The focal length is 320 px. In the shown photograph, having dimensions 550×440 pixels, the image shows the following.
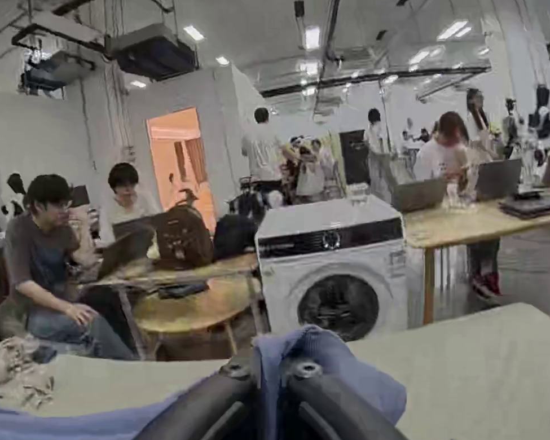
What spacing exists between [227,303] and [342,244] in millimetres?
760

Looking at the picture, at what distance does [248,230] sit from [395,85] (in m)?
7.819

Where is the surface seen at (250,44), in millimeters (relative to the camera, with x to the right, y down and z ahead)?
(-634, -4595, 7567)

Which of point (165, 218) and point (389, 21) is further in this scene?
point (389, 21)

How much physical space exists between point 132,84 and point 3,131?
2874mm

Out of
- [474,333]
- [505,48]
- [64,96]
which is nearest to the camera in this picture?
[474,333]

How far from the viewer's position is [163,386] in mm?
814

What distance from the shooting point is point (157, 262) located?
134.3 cm

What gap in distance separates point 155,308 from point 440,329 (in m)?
1.480

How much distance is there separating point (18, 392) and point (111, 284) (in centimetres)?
72.2

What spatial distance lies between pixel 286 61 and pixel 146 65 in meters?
4.055

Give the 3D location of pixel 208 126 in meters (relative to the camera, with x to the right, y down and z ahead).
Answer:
(-1.293, -1.827, 5.977)

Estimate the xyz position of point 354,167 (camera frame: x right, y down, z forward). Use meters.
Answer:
(1.952, -1.285, 7.634)

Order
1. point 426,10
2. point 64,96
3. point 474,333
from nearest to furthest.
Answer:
point 474,333, point 64,96, point 426,10

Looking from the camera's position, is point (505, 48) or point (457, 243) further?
point (505, 48)

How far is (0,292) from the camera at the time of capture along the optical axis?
340.3 centimetres

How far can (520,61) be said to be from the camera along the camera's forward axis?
14.293ft

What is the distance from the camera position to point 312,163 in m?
5.911

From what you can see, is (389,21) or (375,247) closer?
(375,247)

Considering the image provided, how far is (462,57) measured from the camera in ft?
21.494

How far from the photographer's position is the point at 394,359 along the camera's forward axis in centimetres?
77.8

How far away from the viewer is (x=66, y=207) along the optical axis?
1422 millimetres

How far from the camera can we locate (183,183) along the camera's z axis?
6.230m
